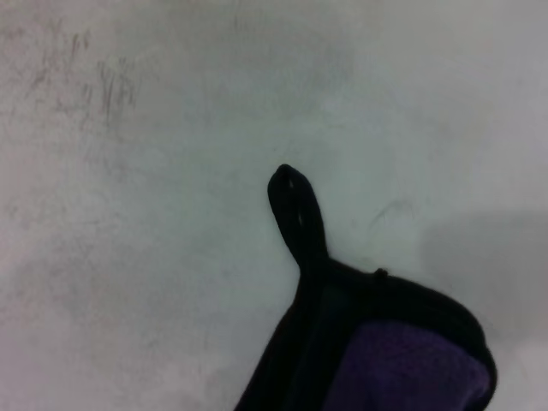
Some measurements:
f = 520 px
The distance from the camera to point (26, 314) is 19.4 cm.
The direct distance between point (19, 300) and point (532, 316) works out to 19.6 cm.
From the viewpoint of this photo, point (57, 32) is 20.1 cm away.
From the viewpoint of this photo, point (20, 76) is 20.0 cm away.
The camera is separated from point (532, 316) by 20.6 cm.
